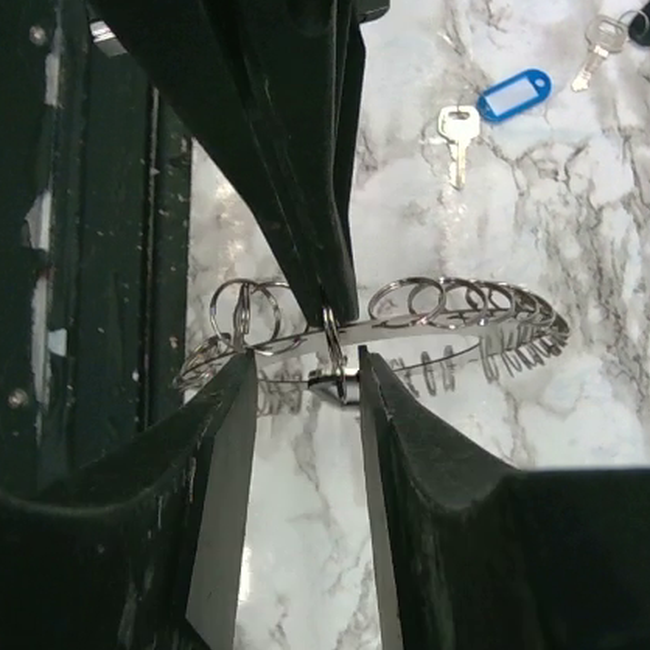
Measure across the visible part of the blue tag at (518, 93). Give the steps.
Physical span ≈ 4.9 cm
Endpoints: (479, 111), (549, 79)
Span in the image = sqrt((549 - 479)^2 + (111 - 79)^2) = 77 px
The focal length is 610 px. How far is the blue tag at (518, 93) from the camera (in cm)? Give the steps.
Distance from the camera = focal length * physical span / span in the image = 610 * 4.9 / 77 = 38.8 cm
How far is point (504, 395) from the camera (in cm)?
36.0
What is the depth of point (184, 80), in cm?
11.1
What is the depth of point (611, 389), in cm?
35.6
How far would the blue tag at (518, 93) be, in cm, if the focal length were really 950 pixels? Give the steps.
Distance from the camera = focal length * physical span / span in the image = 950 * 4.9 / 77 = 60.5 cm
